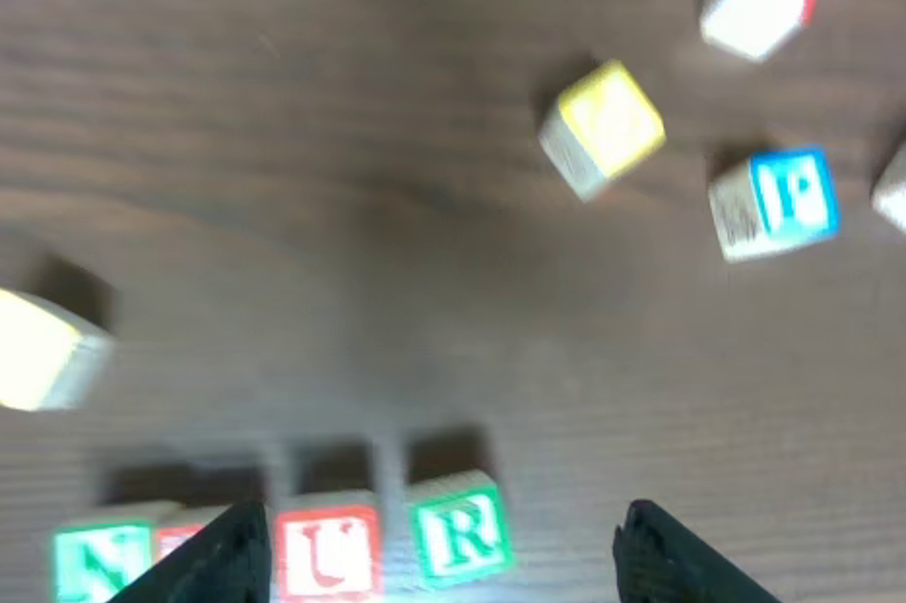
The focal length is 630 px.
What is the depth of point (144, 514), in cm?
20.4
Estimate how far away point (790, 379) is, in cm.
25.0
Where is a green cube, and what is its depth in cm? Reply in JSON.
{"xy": [454, 505], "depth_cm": 20.4}
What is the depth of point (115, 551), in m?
0.192
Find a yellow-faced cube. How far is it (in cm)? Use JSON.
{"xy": [600, 132], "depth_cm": 22.2}
